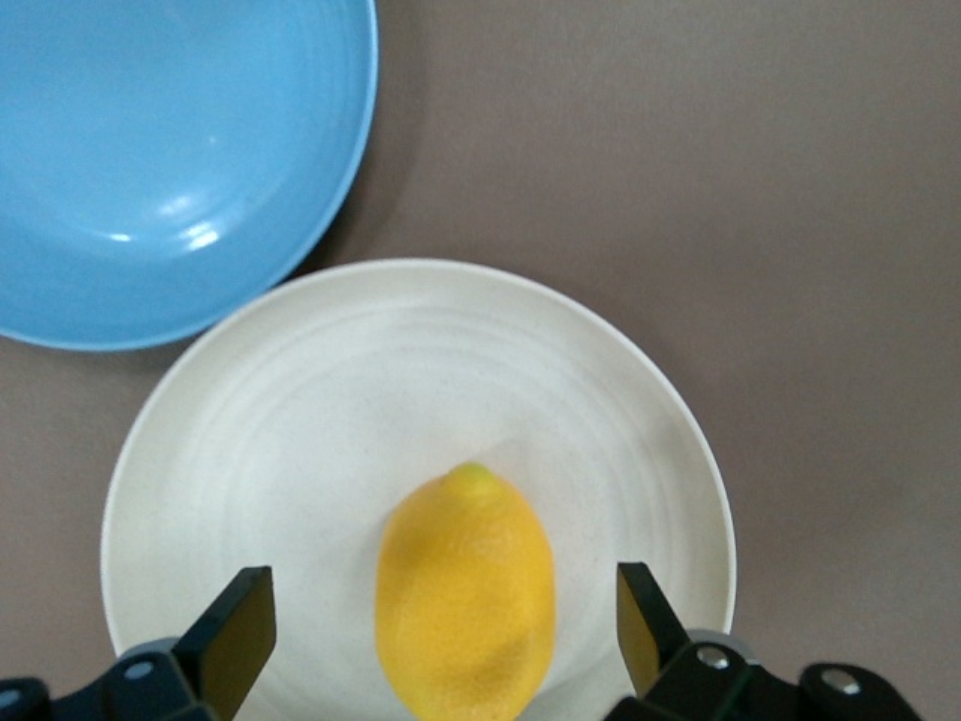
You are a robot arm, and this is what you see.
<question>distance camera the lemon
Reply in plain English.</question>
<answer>That's 188 millimeters.</answer>
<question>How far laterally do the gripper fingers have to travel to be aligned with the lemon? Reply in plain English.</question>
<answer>That's 5 millimeters right.</answer>
